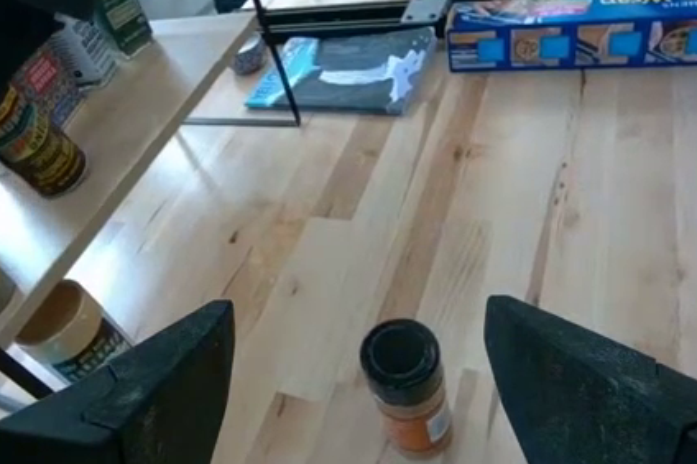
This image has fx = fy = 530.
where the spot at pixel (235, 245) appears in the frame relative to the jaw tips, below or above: Above.
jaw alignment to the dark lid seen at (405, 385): 1.7 inches right, then 4.7 inches down.
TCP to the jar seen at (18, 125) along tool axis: 10.5 inches.
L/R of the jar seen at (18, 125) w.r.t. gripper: Left.
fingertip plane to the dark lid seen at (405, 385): 5.6 inches.
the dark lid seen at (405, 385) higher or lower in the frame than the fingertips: Lower.
